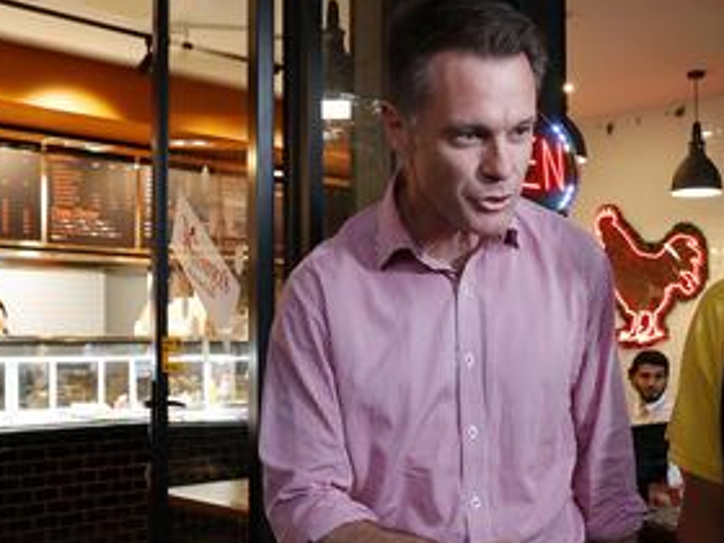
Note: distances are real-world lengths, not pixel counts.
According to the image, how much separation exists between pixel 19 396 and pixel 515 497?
5216 millimetres

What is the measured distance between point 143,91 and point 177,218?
12.9ft

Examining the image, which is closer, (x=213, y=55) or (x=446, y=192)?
(x=446, y=192)

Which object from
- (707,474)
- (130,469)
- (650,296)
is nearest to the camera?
(707,474)

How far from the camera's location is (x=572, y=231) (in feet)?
6.37

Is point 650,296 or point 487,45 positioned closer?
point 487,45

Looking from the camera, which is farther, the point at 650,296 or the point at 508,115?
the point at 650,296

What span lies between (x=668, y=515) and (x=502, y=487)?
210cm

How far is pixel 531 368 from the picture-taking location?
1755 mm

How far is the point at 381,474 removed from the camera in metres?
1.70

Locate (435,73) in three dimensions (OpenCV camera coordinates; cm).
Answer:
(12, -32, 171)

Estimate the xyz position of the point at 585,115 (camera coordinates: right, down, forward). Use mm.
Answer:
(1789, -1226, 8128)

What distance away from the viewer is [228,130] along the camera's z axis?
3.10 metres

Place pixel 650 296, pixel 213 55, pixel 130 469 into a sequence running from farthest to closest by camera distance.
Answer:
pixel 650 296, pixel 130 469, pixel 213 55

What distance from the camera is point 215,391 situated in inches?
140

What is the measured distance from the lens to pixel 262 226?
267 cm

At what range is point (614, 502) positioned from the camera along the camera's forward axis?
1818 mm

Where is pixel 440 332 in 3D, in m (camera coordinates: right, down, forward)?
(0.14, 0.11, 1.74)

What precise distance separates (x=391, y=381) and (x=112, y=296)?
666 cm

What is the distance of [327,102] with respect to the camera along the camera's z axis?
9.09ft

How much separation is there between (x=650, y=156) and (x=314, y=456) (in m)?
6.69

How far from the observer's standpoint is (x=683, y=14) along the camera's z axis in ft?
18.7

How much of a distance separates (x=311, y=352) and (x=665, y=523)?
2.21 metres
